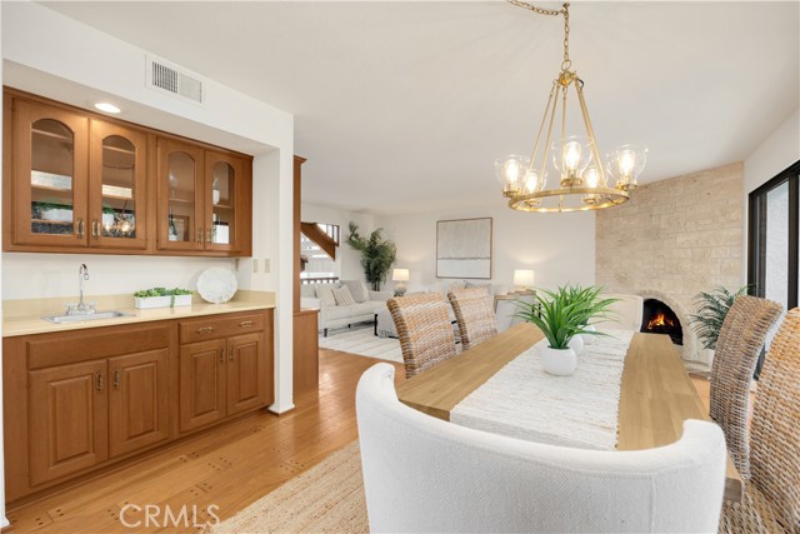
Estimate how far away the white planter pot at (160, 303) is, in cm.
260.7
